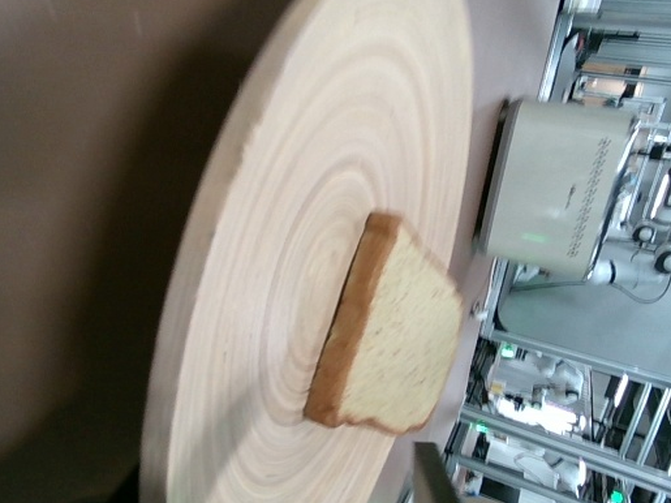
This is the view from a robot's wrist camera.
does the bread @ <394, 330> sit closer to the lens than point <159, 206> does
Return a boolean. false
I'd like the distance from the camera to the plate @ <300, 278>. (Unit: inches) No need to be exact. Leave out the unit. 8
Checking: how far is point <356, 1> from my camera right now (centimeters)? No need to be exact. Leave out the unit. 16
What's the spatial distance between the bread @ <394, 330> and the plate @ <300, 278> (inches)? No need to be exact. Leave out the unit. 3
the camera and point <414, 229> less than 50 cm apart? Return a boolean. true
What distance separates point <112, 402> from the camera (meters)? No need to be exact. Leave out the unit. 0.15
